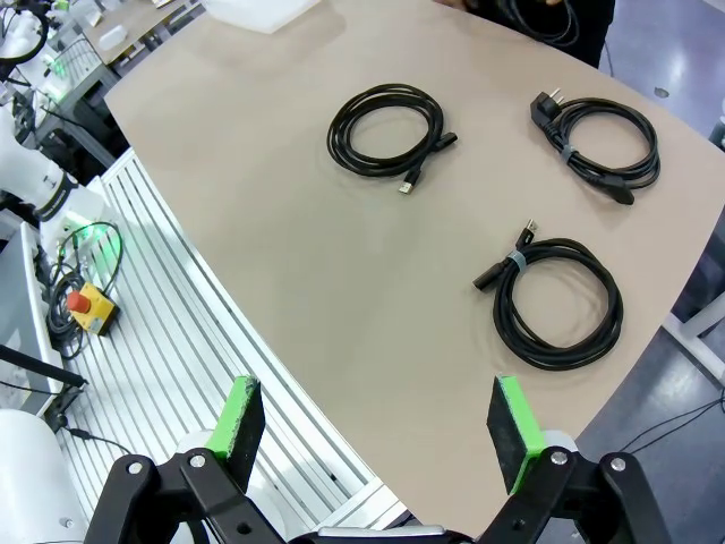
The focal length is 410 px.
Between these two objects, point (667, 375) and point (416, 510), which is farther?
point (667, 375)

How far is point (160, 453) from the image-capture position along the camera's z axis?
584 mm

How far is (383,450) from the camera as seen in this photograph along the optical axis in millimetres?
372

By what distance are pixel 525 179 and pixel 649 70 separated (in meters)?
1.834

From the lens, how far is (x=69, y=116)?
1434 mm

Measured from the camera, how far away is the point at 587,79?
479 millimetres

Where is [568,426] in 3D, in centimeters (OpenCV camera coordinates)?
(19.0, 13.6, 33.4)

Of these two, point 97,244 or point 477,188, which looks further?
point 97,244

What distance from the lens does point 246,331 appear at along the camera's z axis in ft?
2.062

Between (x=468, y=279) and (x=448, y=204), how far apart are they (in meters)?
0.095

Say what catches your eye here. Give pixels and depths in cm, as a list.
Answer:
- red stop button (83, 305): 65.5 cm

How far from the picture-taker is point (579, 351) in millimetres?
340

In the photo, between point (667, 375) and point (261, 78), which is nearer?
point (261, 78)

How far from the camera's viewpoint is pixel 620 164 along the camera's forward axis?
0.419 metres

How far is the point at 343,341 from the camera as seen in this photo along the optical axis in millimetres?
426

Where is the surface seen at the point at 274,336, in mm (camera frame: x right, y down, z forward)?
(-100, 62, 450)

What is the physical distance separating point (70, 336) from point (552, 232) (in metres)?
0.921

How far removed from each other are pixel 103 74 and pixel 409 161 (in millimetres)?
1675
